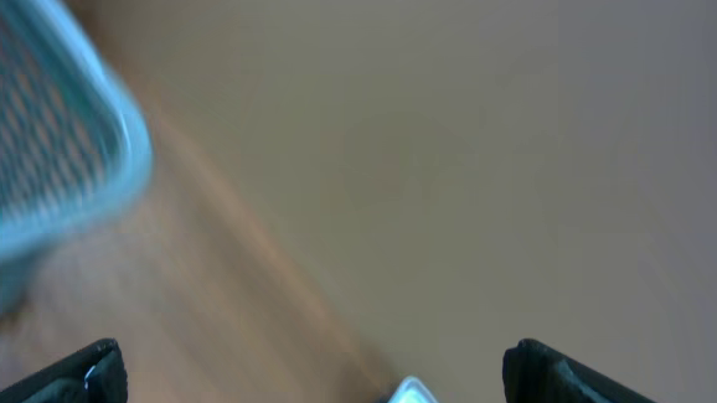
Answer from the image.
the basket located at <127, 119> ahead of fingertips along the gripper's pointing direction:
21 centimetres
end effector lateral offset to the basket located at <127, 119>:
Left 13 centimetres
